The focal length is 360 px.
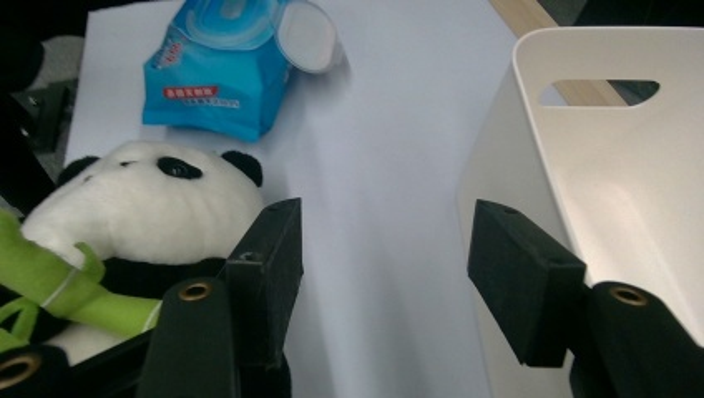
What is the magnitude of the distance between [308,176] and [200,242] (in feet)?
0.483

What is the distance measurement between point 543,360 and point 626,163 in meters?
0.313

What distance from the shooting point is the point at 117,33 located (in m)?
0.423

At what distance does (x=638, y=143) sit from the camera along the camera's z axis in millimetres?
289

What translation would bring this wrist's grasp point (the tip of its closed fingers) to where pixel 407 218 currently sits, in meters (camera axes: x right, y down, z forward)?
(0.039, 0.010, 0.198)

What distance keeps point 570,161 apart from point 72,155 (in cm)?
45.5

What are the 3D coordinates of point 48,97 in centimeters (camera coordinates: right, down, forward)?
(-107.5, -36.2, 127.0)

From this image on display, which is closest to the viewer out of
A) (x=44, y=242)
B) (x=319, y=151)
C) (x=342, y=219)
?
(x=44, y=242)

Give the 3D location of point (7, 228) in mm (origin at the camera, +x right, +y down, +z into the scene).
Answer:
(-131, 11, 136)

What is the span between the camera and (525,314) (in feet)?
0.244

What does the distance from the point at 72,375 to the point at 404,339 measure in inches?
9.13

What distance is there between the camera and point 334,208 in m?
0.314

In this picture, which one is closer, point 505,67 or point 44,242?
point 44,242

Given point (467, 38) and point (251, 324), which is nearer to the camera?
point (251, 324)

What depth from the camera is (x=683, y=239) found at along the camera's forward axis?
277 millimetres

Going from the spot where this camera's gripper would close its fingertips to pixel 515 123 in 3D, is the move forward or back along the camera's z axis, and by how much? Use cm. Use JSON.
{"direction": "forward", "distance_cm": 7.8}

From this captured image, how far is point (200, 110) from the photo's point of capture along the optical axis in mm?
322

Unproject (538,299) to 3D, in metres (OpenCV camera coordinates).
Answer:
(0.037, 0.020, 0.070)

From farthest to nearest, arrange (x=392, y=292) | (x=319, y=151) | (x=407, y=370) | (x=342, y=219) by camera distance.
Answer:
(x=319, y=151), (x=342, y=219), (x=392, y=292), (x=407, y=370)

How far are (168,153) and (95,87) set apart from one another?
236 millimetres

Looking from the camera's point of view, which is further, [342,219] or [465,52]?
[465,52]

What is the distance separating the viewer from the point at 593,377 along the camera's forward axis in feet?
0.206

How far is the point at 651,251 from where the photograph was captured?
11.61 inches

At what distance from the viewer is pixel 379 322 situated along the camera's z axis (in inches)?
10.44

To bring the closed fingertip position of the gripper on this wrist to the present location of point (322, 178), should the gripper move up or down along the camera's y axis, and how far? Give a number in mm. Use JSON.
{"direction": "up", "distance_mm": 25}

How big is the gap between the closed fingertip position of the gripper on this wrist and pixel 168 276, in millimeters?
127
